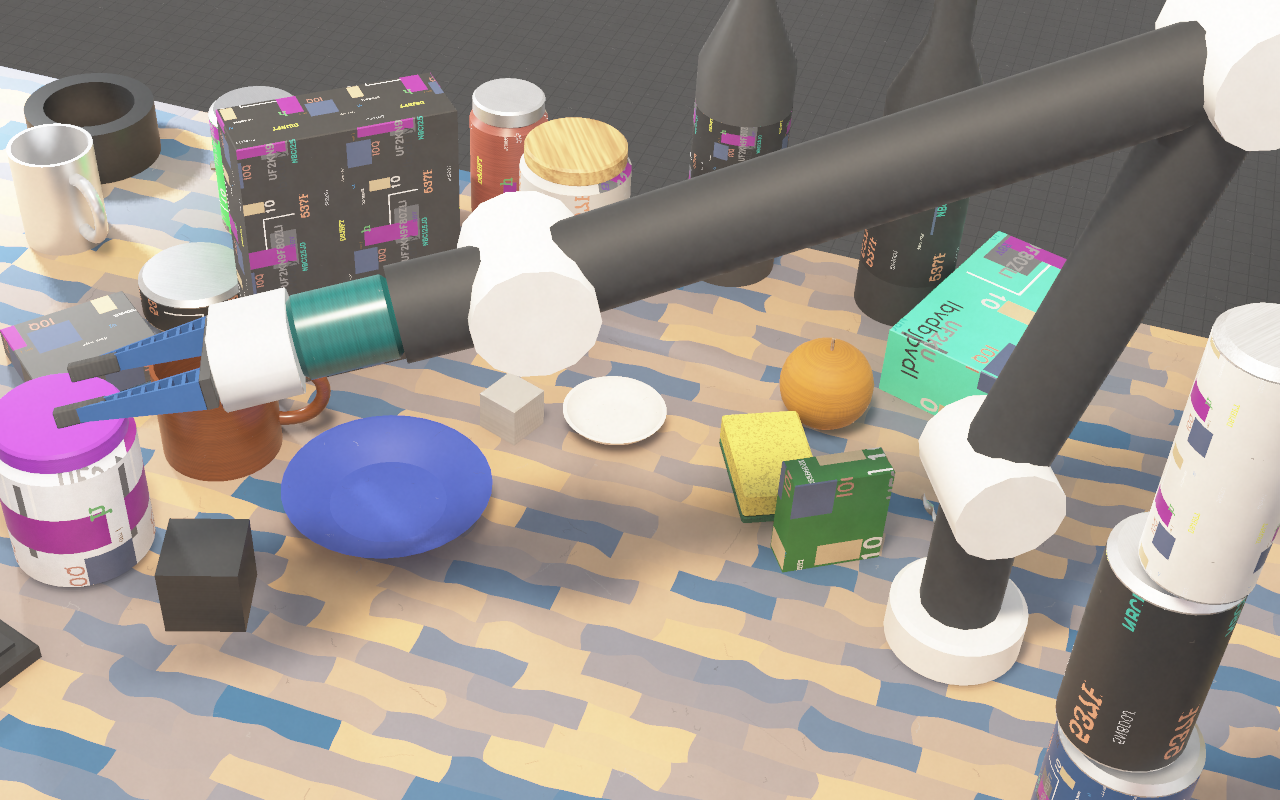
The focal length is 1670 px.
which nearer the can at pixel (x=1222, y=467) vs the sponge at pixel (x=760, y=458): The can
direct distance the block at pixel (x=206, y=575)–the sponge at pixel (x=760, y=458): 383 mm
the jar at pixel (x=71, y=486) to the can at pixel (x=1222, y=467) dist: 671 mm
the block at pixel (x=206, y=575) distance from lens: 1023 mm
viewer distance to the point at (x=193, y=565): 1029 mm
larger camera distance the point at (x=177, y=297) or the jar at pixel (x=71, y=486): The point at (x=177, y=297)
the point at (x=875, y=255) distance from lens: 1308 mm
